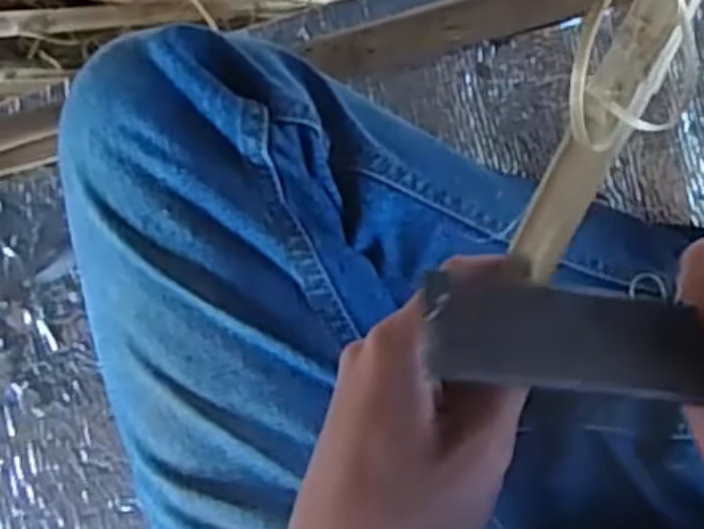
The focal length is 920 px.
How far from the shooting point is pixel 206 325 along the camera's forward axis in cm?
39.9

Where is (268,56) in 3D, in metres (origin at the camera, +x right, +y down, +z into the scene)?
(-0.036, -0.093, 0.416)

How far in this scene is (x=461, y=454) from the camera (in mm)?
288

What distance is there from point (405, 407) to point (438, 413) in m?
0.011

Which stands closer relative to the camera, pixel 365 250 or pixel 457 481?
pixel 457 481

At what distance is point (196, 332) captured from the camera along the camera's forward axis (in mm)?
399

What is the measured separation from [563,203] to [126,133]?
7.53 inches

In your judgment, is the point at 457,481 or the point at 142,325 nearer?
the point at 457,481

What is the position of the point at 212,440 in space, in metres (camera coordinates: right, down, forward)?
(-0.058, 0.075, 0.400)

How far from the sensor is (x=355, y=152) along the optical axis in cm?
41.4

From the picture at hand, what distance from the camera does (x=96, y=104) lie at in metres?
0.403

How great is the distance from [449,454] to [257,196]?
158 mm

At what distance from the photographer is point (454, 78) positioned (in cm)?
53.2

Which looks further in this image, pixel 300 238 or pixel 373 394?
pixel 300 238

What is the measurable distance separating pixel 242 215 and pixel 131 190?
0.049m

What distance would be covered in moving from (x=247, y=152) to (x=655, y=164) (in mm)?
243

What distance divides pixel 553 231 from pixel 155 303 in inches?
7.06

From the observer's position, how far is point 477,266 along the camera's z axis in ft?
1.059

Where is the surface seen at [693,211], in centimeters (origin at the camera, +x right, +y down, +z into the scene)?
(19.4, -3.0, 50.5)

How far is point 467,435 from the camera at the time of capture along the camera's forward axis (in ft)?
0.952

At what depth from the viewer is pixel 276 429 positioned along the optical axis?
15.75 inches
